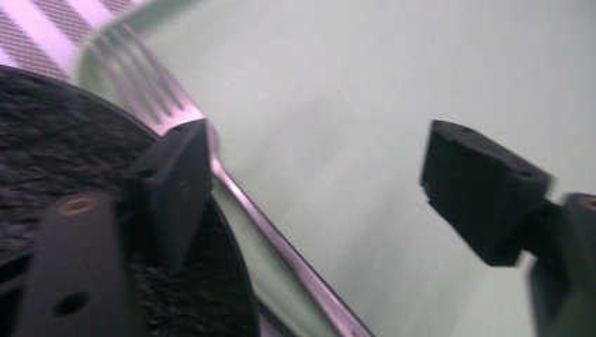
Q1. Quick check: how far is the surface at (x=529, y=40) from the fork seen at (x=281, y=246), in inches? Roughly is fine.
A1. 8 in

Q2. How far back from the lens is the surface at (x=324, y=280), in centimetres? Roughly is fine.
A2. 13 cm

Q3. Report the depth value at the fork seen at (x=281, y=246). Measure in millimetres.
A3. 133 mm

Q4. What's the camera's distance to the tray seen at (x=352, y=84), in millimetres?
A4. 165 mm

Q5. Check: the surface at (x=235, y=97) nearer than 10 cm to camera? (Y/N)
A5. N

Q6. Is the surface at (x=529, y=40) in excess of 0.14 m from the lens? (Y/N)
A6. Y

